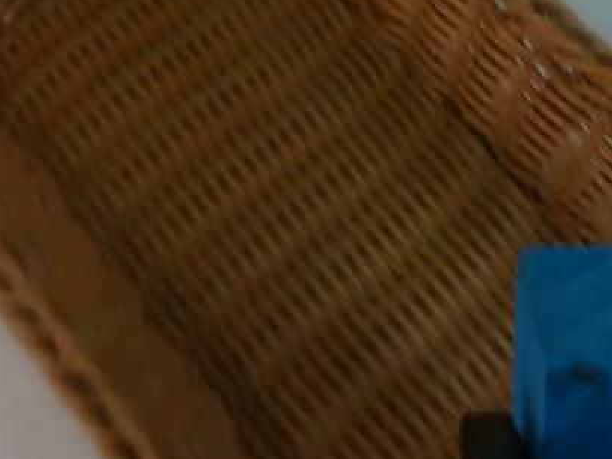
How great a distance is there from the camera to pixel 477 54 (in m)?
0.30

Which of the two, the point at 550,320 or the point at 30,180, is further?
the point at 30,180

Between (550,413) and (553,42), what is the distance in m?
0.20

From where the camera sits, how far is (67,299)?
27.3 centimetres

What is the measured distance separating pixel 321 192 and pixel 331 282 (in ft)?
0.11

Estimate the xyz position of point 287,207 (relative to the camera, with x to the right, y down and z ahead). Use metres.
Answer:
(-0.006, -0.008, 0.316)

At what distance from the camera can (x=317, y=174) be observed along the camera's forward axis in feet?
1.05

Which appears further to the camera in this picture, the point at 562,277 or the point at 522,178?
the point at 522,178

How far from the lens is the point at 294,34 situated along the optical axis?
1.116 ft

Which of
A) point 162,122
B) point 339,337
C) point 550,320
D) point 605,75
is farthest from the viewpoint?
point 162,122

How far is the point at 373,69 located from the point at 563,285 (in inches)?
9.01

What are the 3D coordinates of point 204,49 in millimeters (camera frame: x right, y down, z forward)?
(-38, -67, 342)

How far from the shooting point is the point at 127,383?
263 mm

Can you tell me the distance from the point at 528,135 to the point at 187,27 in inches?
5.30

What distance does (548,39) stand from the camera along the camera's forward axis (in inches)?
10.92

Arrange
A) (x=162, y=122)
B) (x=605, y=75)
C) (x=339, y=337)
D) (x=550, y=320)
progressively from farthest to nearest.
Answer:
1. (x=162, y=122)
2. (x=339, y=337)
3. (x=605, y=75)
4. (x=550, y=320)

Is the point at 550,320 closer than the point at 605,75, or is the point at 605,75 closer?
the point at 550,320

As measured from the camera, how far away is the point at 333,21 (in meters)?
0.34

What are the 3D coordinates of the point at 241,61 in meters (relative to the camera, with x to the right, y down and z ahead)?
(-0.024, -0.062, 0.338)

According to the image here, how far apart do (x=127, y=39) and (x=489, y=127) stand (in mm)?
139

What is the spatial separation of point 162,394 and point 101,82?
126 mm

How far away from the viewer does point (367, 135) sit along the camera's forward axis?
0.32 metres

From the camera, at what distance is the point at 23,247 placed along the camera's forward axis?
10.91 inches
